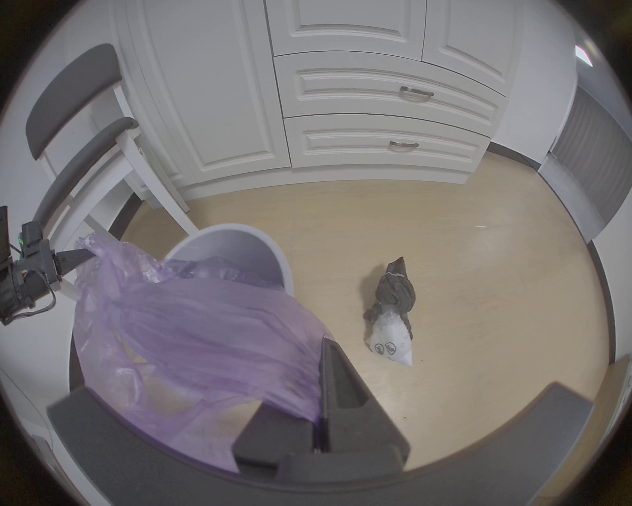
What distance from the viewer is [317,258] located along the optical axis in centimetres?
47.5

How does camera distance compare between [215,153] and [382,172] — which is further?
[382,172]

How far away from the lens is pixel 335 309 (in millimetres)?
398

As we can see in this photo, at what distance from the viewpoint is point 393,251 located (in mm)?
468

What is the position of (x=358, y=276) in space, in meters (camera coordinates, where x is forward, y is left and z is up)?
(0.437, -0.113, -0.060)

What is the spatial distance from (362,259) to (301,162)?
1.297ft

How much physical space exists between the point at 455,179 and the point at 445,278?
0.516 meters

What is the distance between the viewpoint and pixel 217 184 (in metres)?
0.625

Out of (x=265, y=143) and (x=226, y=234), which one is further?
(x=265, y=143)

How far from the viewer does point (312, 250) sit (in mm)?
489

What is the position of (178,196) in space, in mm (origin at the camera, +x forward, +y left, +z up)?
(561, 565, 234)

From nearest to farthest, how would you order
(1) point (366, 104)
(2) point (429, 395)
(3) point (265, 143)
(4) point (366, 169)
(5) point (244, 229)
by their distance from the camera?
1. (5) point (244, 229)
2. (2) point (429, 395)
3. (1) point (366, 104)
4. (3) point (265, 143)
5. (4) point (366, 169)

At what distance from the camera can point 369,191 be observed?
1.997ft

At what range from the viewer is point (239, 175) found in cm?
60.0

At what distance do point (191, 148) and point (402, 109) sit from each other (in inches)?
27.92

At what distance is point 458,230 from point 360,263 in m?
0.397

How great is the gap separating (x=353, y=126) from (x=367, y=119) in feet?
0.157

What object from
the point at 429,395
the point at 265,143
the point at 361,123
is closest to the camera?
the point at 429,395

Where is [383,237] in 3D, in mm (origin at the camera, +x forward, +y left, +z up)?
(496, -204, 47)

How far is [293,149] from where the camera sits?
0.516 metres

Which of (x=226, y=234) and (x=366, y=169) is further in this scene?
(x=366, y=169)

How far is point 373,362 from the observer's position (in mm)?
325

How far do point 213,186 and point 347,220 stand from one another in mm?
574
